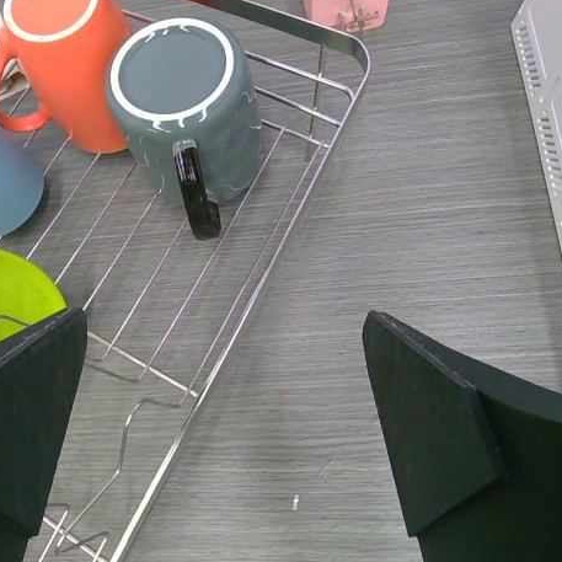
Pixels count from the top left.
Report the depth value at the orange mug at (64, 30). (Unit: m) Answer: 0.268 m.
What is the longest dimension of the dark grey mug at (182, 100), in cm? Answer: 11.6 cm.
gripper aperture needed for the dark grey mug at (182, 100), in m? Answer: 0.078 m.
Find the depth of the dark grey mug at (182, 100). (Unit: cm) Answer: 25.9 cm.
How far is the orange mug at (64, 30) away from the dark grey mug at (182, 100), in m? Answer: 0.081 m.
